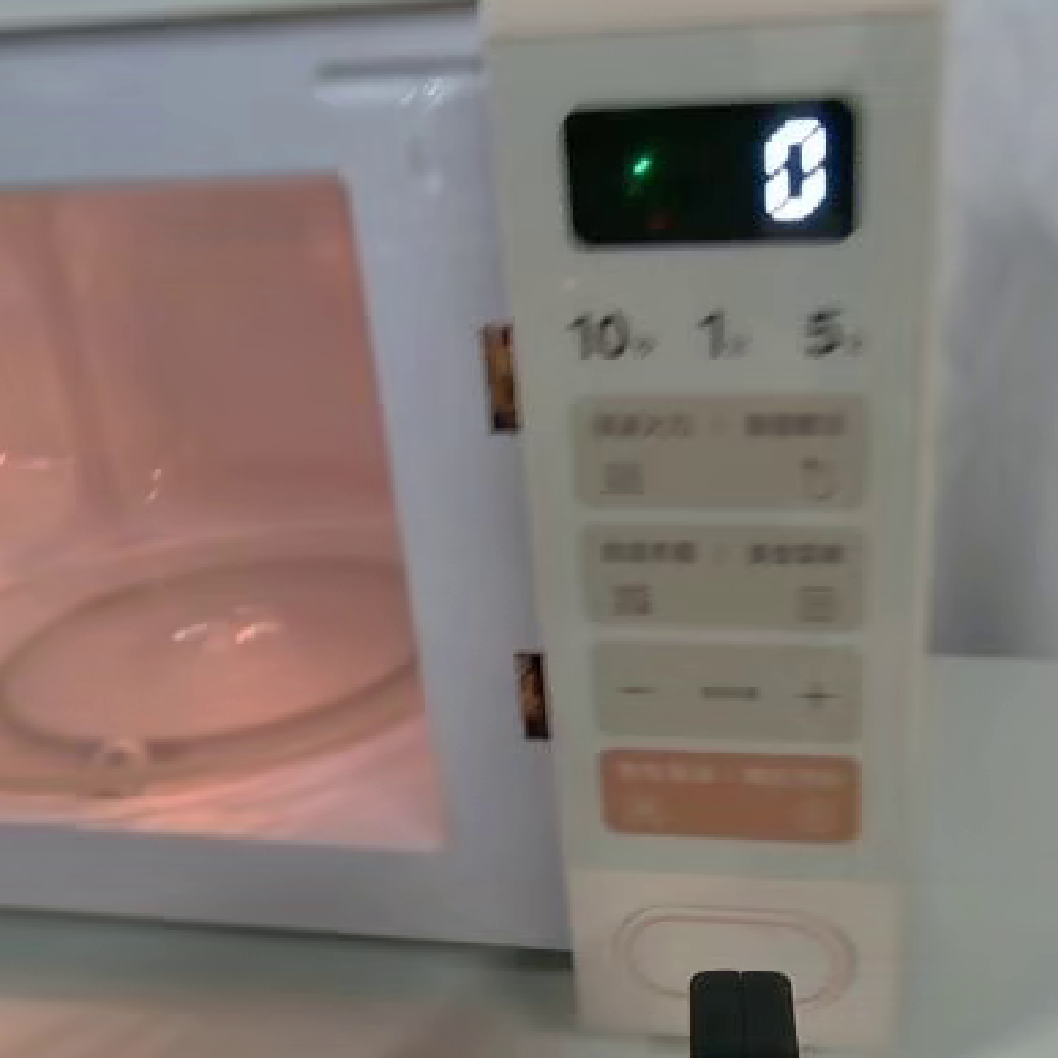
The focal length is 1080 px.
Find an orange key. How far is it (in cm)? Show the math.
Location: (734, 794)
Opposite edges: (602, 791), (859, 801)
Size in the image = √((859 − 602)² + (801 − 791)²) = 257 px
Actual size ≈ 5.8 cm
Distance from the camera = focal length × actual size / size in the image = 1080 × 5.8 / 257 = 24.4 cm
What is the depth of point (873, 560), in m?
0.216
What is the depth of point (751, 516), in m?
0.216
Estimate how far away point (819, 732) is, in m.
0.234
